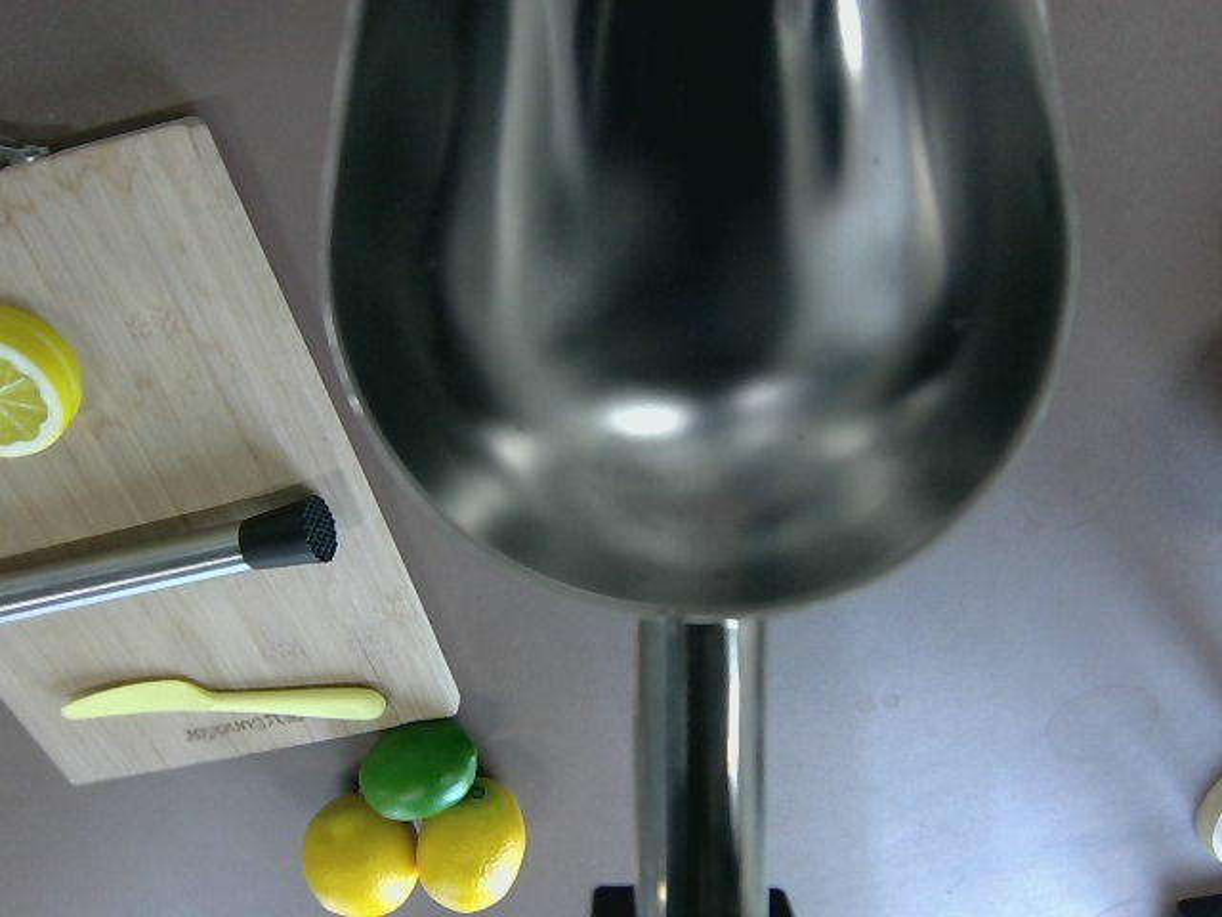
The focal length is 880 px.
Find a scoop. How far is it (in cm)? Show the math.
Position in the image: (688, 285)
Endpoints: (392, 458), (1007, 458)
Apparent size = 1007 − 392 = 615 px
True size ≈ 10.0 cm
Depth = focal length × true size / apparent size = 880 × 10.0 / 615 = 14.3 cm
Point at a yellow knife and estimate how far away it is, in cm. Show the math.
Position in the image: (218, 705)
Endpoints: (73, 700), (386, 700)
Apparent size = 386 − 73 = 313 px
True size ≈ 16.5 cm
Depth = focal length × true size / apparent size = 880 × 16.5 / 313 = 46.4 cm
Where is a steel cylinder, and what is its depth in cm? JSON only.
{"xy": [134, 564], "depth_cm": 40.9}
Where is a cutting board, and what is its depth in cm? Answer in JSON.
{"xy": [172, 383], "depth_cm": 38.7}
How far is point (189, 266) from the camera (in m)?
0.36
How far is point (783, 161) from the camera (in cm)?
13.5
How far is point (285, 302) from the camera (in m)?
0.38
